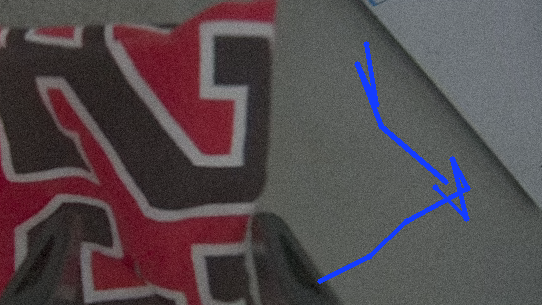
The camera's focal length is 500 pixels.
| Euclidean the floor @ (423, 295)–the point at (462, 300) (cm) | 9.1 |
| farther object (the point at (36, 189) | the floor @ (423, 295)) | floor @ (423, 295) |
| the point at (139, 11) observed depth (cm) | 19.3 |
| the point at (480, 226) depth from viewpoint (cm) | 90.5 |
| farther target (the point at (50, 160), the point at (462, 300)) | point at (462, 300) |
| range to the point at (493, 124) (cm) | 89.3 |
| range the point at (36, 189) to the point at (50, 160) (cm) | 1.1 |
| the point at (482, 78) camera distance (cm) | 82.9 |
